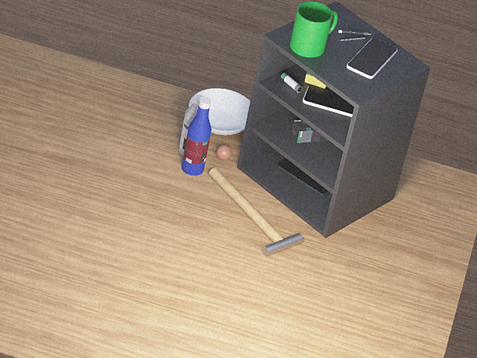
**Question:** For this image, determine the depth of the hammer located at (256, 218). Use metres.
**Answer:** 4.86

**Question:** Compute the depth of the spot at (314, 223) in camera coordinates. Use metres.
**Answer:** 4.89

**Question:** What distance separates the spot at (296, 165) from the camera (metres)?
**Answer:** 5.04

**Question:** How far away from the viewer does the bottle located at (197, 140) sit (metres)?
**Answer:** 4.90

